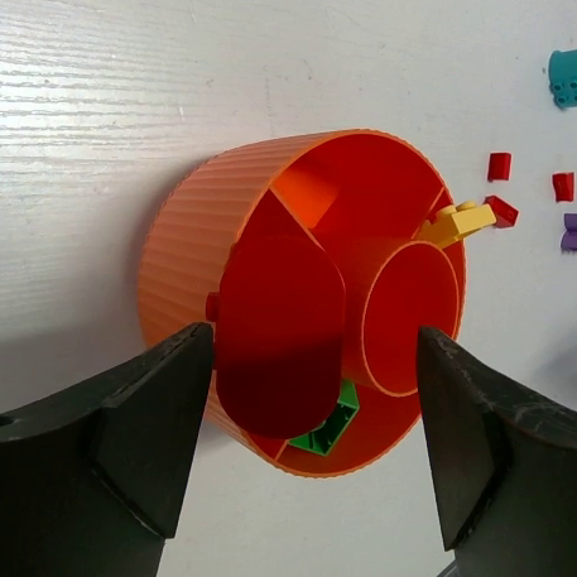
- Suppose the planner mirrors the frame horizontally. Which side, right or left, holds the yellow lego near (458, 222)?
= left
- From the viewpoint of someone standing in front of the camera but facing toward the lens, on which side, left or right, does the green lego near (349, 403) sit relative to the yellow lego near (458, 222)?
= right
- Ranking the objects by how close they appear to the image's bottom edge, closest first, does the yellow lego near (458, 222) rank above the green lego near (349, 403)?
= no
